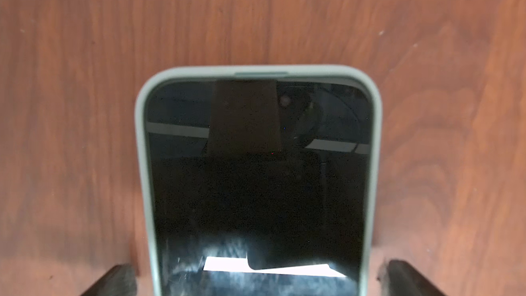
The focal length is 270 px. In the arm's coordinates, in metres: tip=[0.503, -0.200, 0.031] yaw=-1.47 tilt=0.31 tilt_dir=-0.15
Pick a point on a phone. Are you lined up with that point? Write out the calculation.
Phone: pixel (258, 184)
Going straight down, the gripper lands at: (262, 262)
Offset right in the picture ~ -0.001 m
Offset up in the picture ~ 0.029 m
Picture right, in the arm's axes = (cos(yaw), sin(yaw)) = (cos(-1.47), sin(-1.47)) = (0.101, -0.995)
Picture up, in the arm's axes = (-sin(yaw), cos(yaw)) = (0.995, 0.101)
Move = offset right * picture right + offset up * picture up = -0.001 * (0.101, -0.995) + 0.029 * (0.995, 0.101) = (0.029, 0.004) m
New position = tip + move = (0.503, -0.200) + (0.029, 0.004) = (0.532, -0.196) m
Length of the move = sqrt(0.029**2 + 0.004**2) = 0.029 m
Lined up (within 0.02 m)? 0.029 >= 0.02, so no
